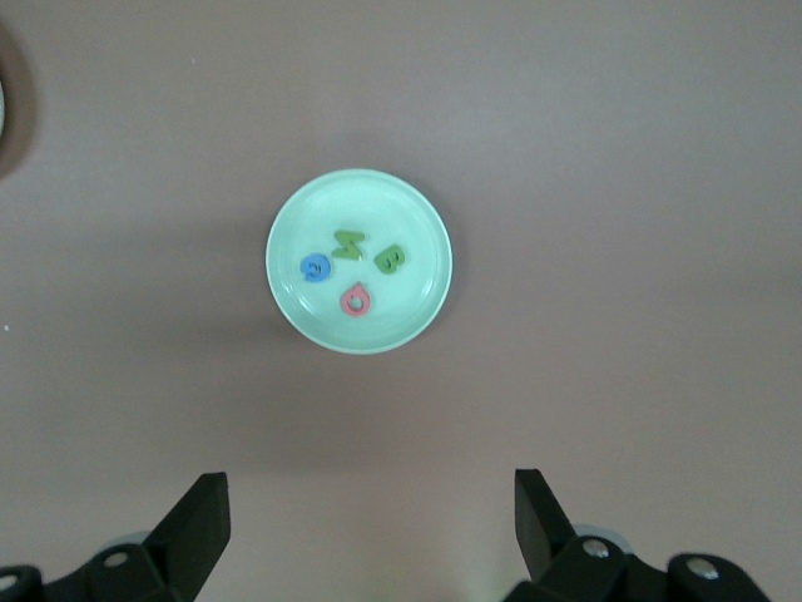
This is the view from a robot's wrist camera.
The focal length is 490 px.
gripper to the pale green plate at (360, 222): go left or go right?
left
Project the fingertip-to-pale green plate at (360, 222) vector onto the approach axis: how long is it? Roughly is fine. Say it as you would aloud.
thirty-eight centimetres
